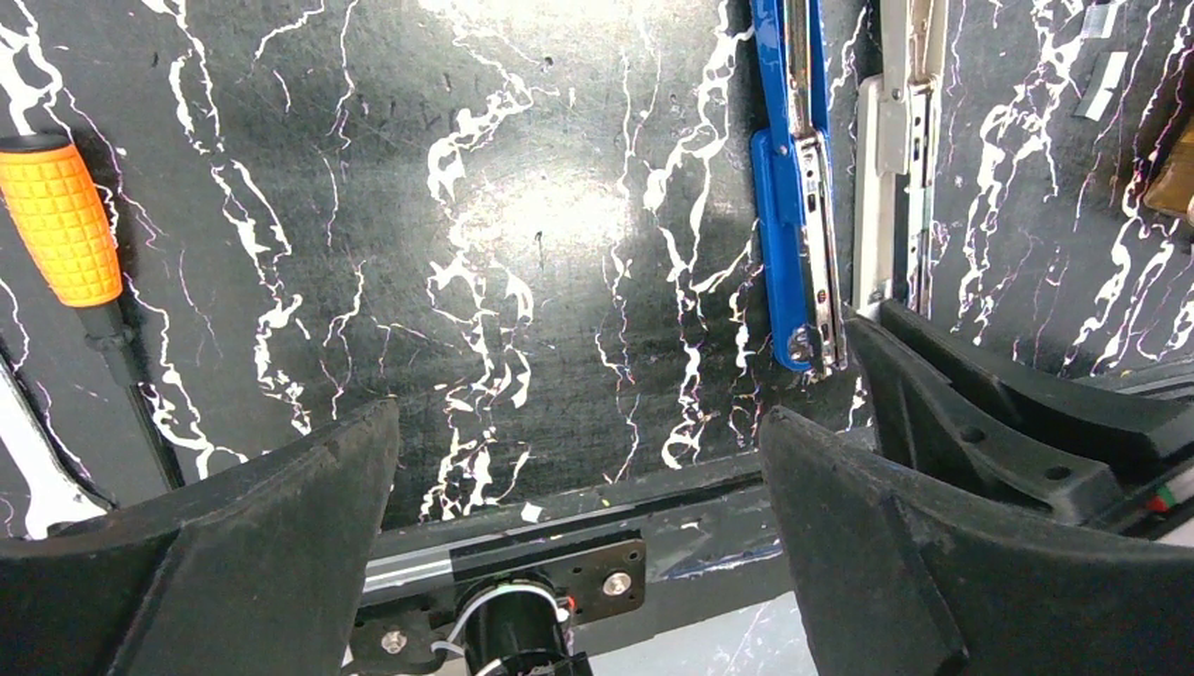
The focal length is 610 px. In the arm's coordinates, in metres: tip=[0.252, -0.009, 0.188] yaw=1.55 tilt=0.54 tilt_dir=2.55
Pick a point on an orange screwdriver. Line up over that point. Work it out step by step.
Orange screwdriver: pixel (55, 210)
Where the gripper would land: (474, 239)
Error right in the image ≈ -0.157 m
Error up in the image ≈ 0.030 m
Image right, in the arm's axes = (cos(yaw), sin(yaw)) = (cos(1.55), sin(1.55)) = (0.021, 1.000)
Image up, in the arm's axes = (-sin(yaw), cos(yaw)) = (-1.000, 0.021)
Move = error right × image right + error up × image up = -0.157 × (0.021, 1.000) + 0.030 × (-1.000, 0.021) = (-0.033, -0.156) m
Target = tip + move = (0.252, -0.009) + (-0.033, -0.156) = (0.219, -0.165) m
Length of the move = √((-0.033)² + (-0.156)²) = 0.159 m
Lined up before moving (within 0.02 m)? 0.159 ≥ 0.02, so no
